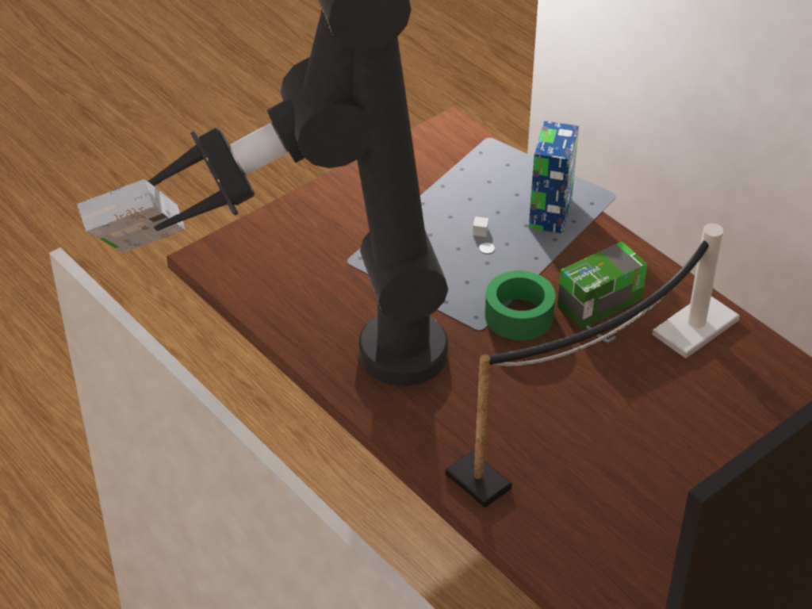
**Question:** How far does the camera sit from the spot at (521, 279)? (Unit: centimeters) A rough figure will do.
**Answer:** That's 253 centimetres.

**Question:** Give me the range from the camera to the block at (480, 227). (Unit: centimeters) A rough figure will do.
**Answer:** It's about 266 centimetres away.

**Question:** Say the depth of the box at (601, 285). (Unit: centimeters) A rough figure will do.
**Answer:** Approximately 248 centimetres.

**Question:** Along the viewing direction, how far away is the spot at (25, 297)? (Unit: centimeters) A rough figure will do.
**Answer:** It's about 378 centimetres away.

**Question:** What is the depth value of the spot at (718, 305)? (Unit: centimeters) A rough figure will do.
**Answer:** It's about 254 centimetres away.

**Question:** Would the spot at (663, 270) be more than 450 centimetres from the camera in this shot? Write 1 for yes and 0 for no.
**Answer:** 0

